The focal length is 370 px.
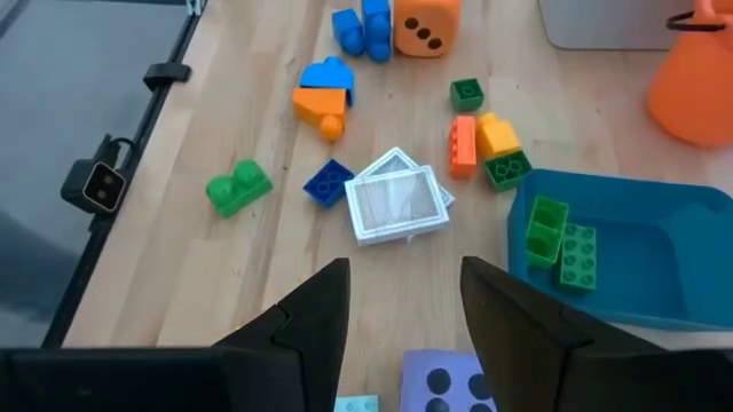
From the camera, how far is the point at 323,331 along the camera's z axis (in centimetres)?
7.1

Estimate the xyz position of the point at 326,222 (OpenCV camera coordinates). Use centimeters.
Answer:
(-4.4, 1.5, 39.7)

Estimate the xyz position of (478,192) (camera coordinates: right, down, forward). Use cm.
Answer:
(12.2, -1.7, 40.7)

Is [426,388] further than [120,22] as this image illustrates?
No

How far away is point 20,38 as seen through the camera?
70.90 inches

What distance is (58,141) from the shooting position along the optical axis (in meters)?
1.526

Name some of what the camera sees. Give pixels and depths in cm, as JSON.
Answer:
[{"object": "bright green brick", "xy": [238, 187], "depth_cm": 39.1}, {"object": "dark blue brick", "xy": [329, 181], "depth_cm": 39.5}, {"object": "bucket", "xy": [694, 69], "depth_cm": 36.0}, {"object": "purple die", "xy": [441, 381], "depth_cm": 25.5}, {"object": "teal tray", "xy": [676, 247], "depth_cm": 36.8}, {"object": "orange die", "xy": [426, 26], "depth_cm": 45.2}]

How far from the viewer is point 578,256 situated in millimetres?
350

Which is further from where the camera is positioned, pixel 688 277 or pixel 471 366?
pixel 688 277

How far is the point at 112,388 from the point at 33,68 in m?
2.374

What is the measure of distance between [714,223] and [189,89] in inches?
23.51

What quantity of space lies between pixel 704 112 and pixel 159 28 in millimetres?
2144

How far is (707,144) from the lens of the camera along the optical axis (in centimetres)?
40.6

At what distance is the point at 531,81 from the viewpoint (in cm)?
47.4

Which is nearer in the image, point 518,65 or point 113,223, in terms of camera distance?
point 113,223

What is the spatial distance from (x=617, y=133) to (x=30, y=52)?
2.422 m

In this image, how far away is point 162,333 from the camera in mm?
351

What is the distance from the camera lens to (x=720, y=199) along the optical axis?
0.326 metres
